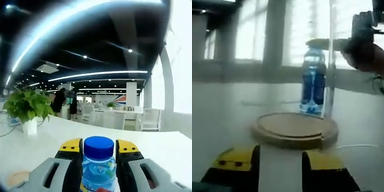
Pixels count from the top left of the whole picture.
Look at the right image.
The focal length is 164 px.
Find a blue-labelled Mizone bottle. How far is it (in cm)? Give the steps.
Pixel: (313, 83)
Edges: (302, 78), (325, 80)
Apparent size = sqrt((325 - 302)**2 + (80 - 78)**2) = 23 px
True size ~ 6.8 cm
Depth = focal length * true size / apparent size = 164 * 6.8 / 23 = 48.5 cm
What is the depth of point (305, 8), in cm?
220.0
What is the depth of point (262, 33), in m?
3.291
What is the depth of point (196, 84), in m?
0.920
